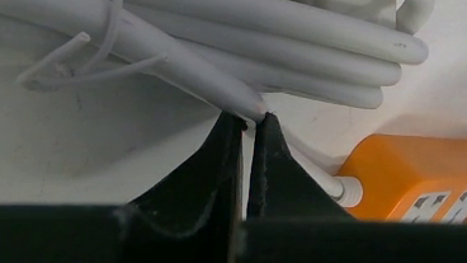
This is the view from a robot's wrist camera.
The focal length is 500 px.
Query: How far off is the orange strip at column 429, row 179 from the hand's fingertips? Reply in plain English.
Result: It measures 103 mm.
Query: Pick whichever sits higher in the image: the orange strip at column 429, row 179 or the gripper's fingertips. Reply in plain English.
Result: The gripper's fingertips are higher in the image.
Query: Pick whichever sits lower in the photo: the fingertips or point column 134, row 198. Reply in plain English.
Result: Point column 134, row 198 is lower in the photo.
